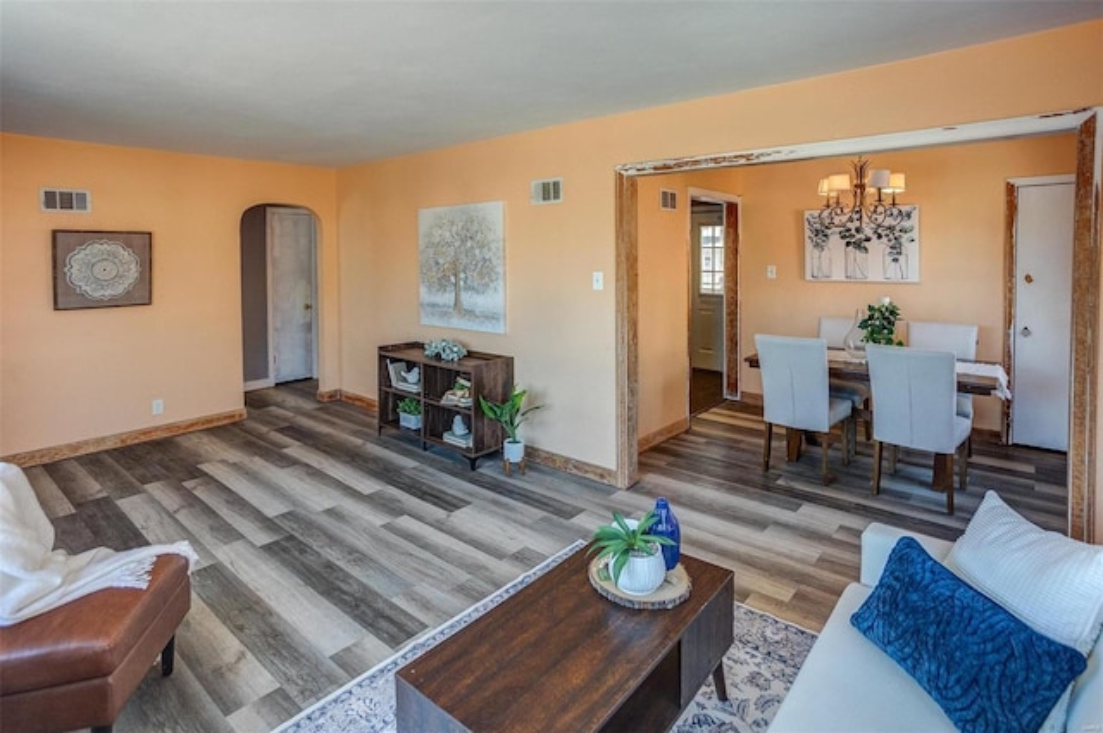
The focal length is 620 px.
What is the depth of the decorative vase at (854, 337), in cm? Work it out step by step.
Edges: (856, 309), (853, 358)
Real span ≈ 37.8 cm
Apparent span = √((856 - 853)² + (358 - 309)²) = 49 px
Distance from the camera = focal length × real span / apparent span = 620 × 37.8 / 49 = 478.3 cm
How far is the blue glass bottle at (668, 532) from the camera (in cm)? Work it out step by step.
Edges: (653, 505), (679, 562)
Real span ≈ 20.1 cm
Apparent span = √((679 - 653)² + (562 - 505)²) = 63 px
Distance from the camera = focal length × real span / apparent span = 620 × 20.1 / 63 = 197.8 cm
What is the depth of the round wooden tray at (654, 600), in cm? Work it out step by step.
Edges: (589, 581), (691, 589)
Real span ≈ 31.5 cm
Apparent span = √((691 - 589)² + (589 - 581)²) = 102 px
Distance from the camera = focal length × real span / apparent span = 620 × 31.5 / 102 = 191.5 cm
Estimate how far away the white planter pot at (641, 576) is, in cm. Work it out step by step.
Edges: (616, 571), (666, 571)
Real span ≈ 15.4 cm
Apparent span = 666 - 616 = 50 px
Distance from the camera = focal length × real span / apparent span = 620 × 15.4 / 50 = 191.0 cm
